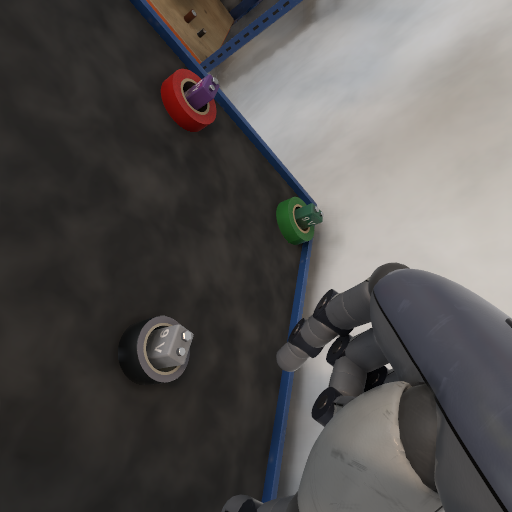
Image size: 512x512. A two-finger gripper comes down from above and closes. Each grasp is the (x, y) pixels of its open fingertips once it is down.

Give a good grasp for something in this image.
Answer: [[169, 61], [216, 131]]

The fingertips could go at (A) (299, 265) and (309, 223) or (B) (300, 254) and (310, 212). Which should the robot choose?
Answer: B

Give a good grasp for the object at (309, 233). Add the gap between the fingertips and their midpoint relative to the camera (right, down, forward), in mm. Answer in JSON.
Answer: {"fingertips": [[294, 192], [302, 246]], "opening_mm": 77, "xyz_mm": [56, -49, 538]}

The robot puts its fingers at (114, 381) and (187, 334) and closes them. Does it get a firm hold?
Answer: Yes

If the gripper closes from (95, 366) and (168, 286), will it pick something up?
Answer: No

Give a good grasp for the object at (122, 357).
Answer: [[149, 303], [163, 399]]

